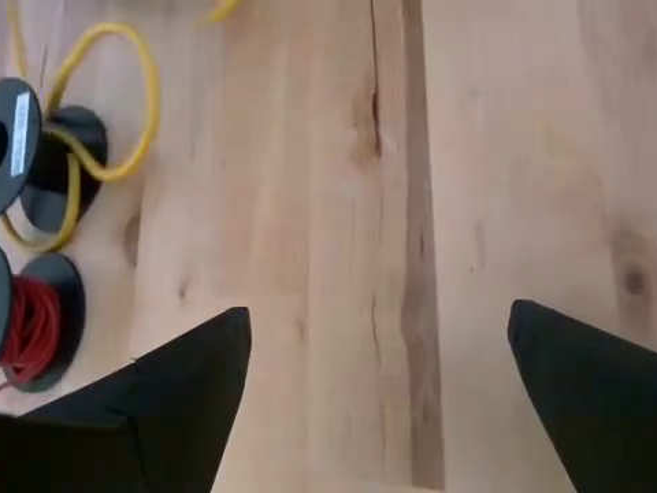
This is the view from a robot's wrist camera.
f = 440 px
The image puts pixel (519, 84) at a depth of 13.2 cm.
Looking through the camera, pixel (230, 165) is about 17.9 cm away.
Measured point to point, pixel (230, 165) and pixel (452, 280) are 10.0 cm apart.
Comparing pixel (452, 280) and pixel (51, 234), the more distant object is pixel (51, 234).
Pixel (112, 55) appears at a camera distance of 23.5 cm.
